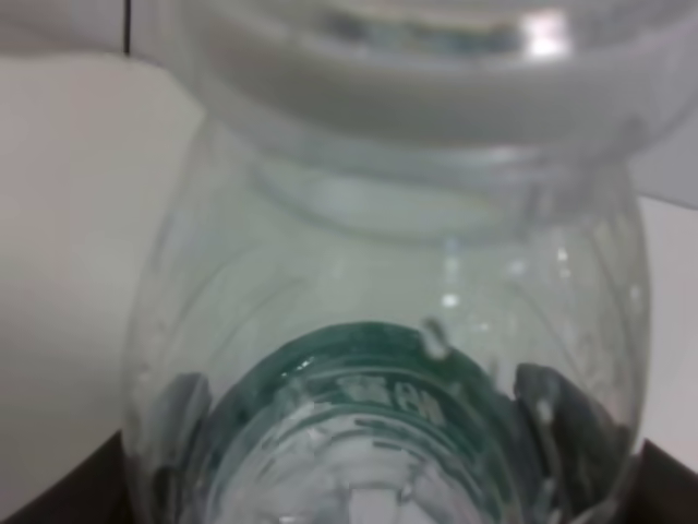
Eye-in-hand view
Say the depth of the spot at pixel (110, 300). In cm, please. 24.6 centimetres
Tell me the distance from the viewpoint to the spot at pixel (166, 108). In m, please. 0.325 metres
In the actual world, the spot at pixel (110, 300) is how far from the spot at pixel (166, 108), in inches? 4.7 inches
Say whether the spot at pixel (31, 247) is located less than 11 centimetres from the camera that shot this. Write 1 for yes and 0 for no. 0
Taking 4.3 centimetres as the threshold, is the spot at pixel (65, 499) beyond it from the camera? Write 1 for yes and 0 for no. 1
